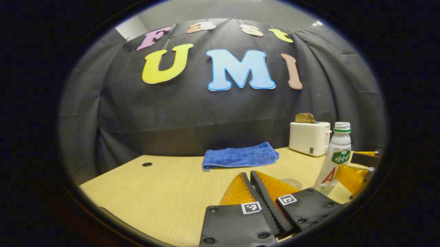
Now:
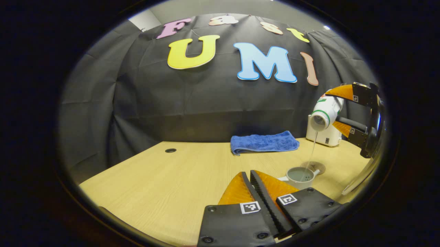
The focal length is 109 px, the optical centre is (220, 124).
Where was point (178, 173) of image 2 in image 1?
[147, 188]
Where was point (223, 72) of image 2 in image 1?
[194, 83]
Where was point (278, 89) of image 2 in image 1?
[254, 97]
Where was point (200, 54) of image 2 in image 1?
[171, 66]
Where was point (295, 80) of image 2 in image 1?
[273, 85]
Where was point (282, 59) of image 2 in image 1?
[258, 64]
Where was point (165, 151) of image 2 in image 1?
[142, 164]
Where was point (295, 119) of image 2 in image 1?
[276, 128]
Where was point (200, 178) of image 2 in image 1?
[163, 195]
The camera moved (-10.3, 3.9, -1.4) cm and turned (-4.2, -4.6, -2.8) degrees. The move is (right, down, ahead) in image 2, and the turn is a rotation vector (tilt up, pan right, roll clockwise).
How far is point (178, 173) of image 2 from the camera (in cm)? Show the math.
Match in image 1: (147, 188)
Lens distortion: too large to triangulate
Estimated depth ≈ 29.3 cm
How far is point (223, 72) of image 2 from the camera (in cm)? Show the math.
Match in image 1: (194, 83)
Lens distortion: too large to triangulate
Estimated depth ≈ 55.0 cm
